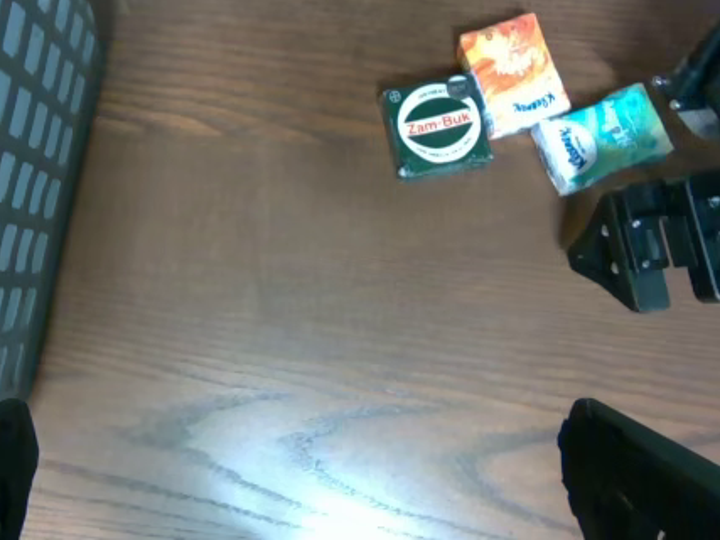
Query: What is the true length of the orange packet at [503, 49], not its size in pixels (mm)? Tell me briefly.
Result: Looks like 74 mm.
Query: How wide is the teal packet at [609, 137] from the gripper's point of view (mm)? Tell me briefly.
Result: Around 44 mm, I'd say.
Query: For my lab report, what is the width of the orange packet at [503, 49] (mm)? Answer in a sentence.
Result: That'd be about 49 mm.
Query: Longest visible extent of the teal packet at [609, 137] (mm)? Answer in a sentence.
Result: I'd say 77 mm.
